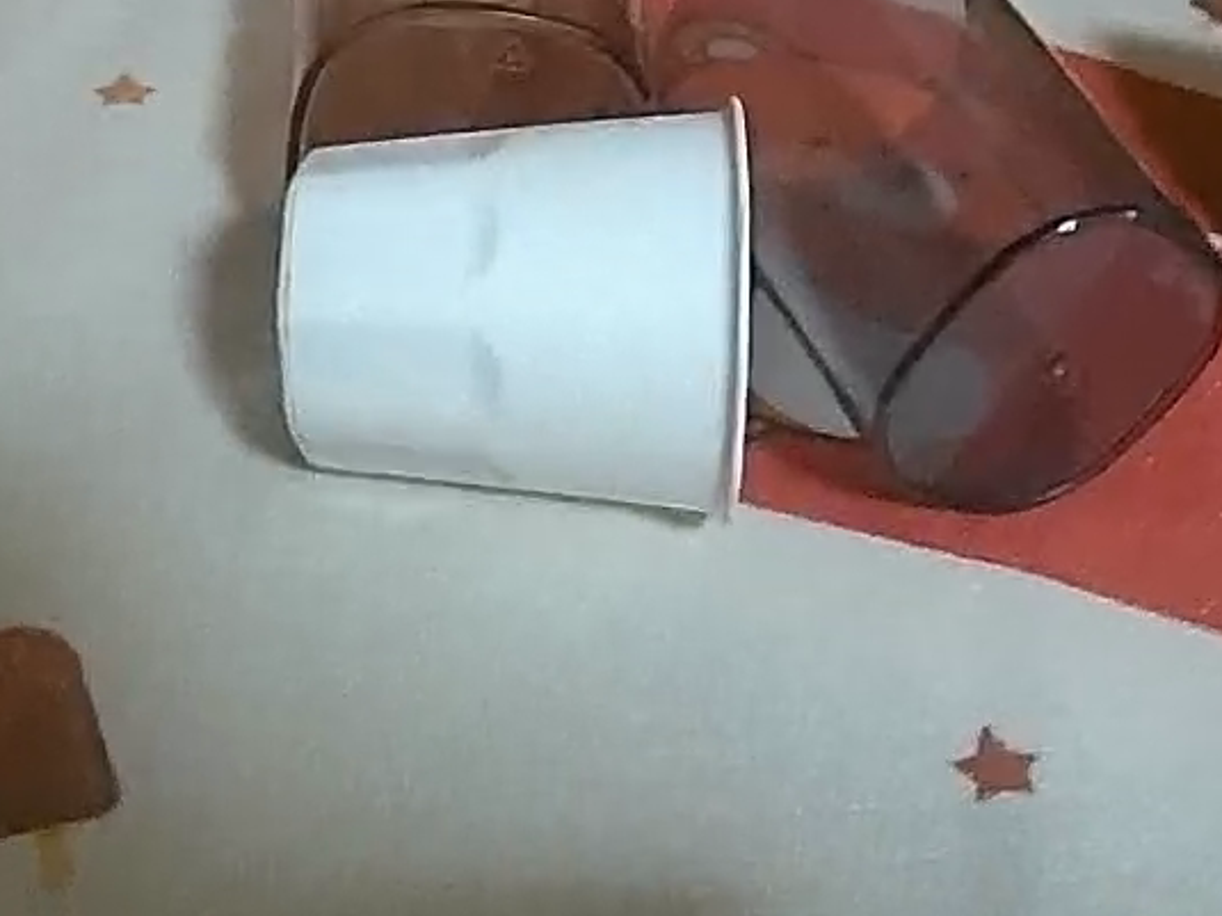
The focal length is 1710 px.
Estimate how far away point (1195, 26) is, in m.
0.400
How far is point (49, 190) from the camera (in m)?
0.314
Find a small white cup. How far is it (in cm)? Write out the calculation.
Position in the image: (521, 314)
Opposite edges: (277, 310), (748, 310)
Size in the image = 748 − 277 = 471 px
Actual size ≈ 6.6 cm
Distance from the camera = focal length × actual size ÷ size in the image = 1710 × 6.6 ÷ 471 = 24.0 cm
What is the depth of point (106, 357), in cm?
28.6
